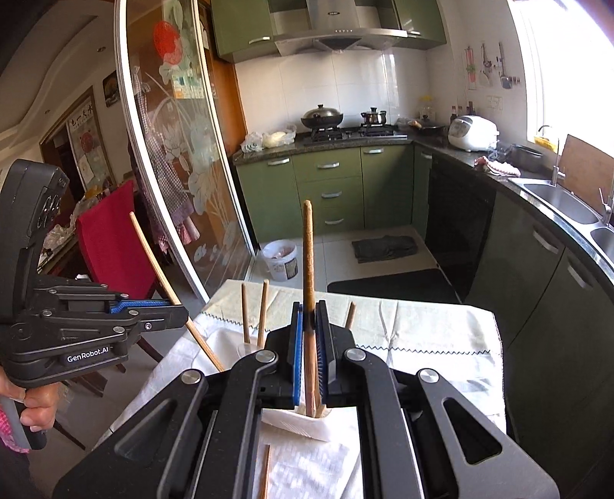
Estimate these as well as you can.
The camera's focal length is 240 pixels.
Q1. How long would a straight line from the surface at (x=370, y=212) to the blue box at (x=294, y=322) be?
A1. not found

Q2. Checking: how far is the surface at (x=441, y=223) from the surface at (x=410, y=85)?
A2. 137cm

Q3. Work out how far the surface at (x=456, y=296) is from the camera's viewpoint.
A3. 119cm

